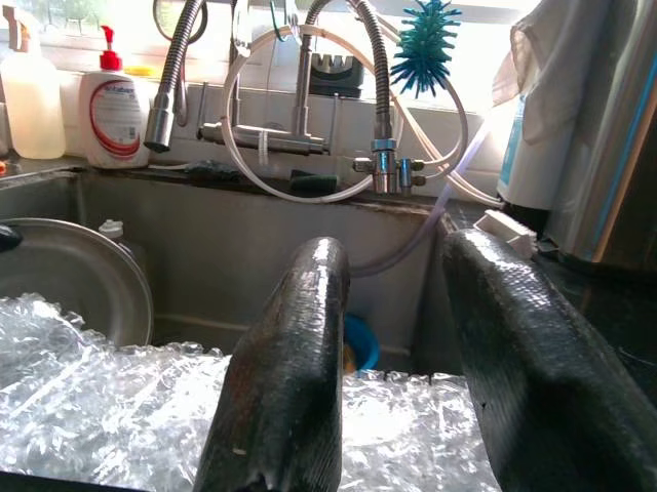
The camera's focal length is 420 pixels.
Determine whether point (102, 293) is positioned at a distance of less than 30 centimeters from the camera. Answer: Nope
